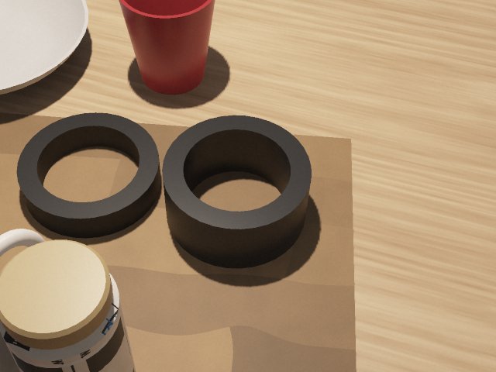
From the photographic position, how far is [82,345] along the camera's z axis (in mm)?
351

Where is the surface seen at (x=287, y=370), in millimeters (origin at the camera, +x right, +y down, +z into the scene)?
(25, 119, 460)

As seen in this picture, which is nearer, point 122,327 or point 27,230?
point 122,327

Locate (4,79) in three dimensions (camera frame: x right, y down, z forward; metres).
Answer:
(-0.211, -0.092, 0.619)

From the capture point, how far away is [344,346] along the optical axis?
1.547 ft

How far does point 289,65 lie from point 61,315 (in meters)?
0.37

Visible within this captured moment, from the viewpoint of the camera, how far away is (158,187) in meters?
0.54

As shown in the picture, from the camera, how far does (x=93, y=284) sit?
1.157 feet

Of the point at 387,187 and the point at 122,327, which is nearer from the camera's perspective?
the point at 122,327

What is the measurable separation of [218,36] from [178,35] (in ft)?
0.38

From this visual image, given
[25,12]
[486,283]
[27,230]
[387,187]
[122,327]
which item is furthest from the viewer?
[25,12]

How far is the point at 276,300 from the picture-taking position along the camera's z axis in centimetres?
49.2

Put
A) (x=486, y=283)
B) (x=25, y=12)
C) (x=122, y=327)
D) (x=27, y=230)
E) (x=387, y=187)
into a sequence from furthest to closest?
(x=25, y=12) → (x=387, y=187) → (x=486, y=283) → (x=27, y=230) → (x=122, y=327)

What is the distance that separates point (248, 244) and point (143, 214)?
3.68 inches

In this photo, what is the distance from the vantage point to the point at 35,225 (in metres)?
0.53

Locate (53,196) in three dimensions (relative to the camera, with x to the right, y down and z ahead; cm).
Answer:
(-14.0, 0.8, 51.4)

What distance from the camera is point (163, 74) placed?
23.43 inches

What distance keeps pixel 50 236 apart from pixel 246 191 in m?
0.15

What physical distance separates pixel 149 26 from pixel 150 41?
0.65 inches

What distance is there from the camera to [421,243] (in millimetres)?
526

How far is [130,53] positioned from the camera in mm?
651

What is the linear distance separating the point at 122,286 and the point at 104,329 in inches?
5.48

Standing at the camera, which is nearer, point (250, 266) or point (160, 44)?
point (250, 266)
